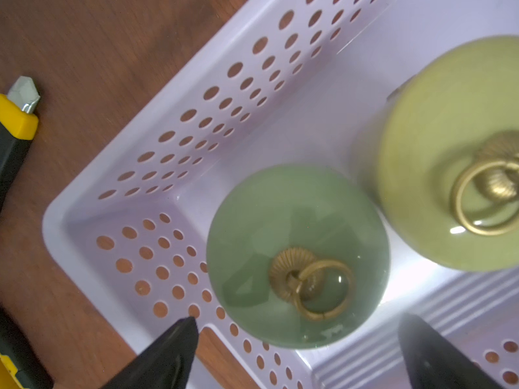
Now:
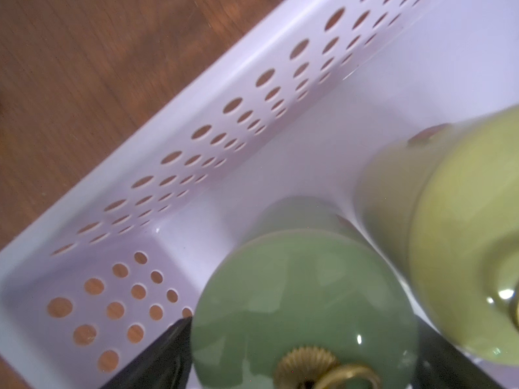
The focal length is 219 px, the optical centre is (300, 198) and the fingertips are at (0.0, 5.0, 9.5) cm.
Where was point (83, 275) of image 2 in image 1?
[121, 222]
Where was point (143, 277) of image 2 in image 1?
[167, 232]
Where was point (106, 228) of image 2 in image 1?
[138, 182]
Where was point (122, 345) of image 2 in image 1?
[153, 279]
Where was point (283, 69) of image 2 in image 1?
[274, 38]
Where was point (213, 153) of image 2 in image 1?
[222, 120]
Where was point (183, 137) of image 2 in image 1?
[196, 97]
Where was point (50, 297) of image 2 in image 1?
[99, 234]
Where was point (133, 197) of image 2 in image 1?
[159, 153]
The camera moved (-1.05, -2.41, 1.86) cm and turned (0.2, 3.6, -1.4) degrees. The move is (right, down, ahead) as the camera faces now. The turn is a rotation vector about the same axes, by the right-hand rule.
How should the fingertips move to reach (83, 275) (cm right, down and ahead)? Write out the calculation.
Match in image 1: (121, 222)
Lens distortion: small
Without the rotation = (121, 222) rotated by (-0.2, -3.6, 1.4) degrees = (96, 219)
Disparity in y = 219 - 275 = -56 px
Pixels from centre = 219 - 198 = 21 px
Depth = (focal length * move down - pixels from centre * move ahead) / disparity = (219 * (-2.41) - 21 * 1.86) / (-56) = (-527.79 - 39.06) / (-56) = -566.85 / (-56) = 10.1 cm
Right of the camera ≈ -10.0 cm
Down from the camera ≈ 3.3 cm
From the fingertips = (right, down, depth) - fingertips = (-10.0, 3.3, 10.1) - (0.0, 5.0, 9.5) = (-10.0, -1.7, 0.6) cm
Is that point where the fingertips would close? no
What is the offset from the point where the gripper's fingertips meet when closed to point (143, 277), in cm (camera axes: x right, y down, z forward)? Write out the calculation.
Match in image 1: (167, 232)
Lens distortion: small
Without the rotation = (167, 232) rotated by (-0.2, -3.6, 1.4) degrees = (146, 231)
Disparity in y = 231 - 277 = -46 px
Pixels from centre = 231 - 198 = 33 px
Depth = (focal length * move down - pixels from centre * move ahead) / disparity = (219 * (-2.41) - 33 * 1.86) / (-46) = (-527.79 - 61.38) / (-46) = -589.17 / (-46) = 12.8 cm
Right of the camera ≈ -9.1 cm
Down from the camera ≈ 4.3 cm
From the fingertips = (right, down, depth) - fingertips = (-9.1, 4.3, 12.8) - (0.0, 5.0, 9.5) = (-9.1, -0.7, 3.3) cm
Is that point where the fingertips would close? no
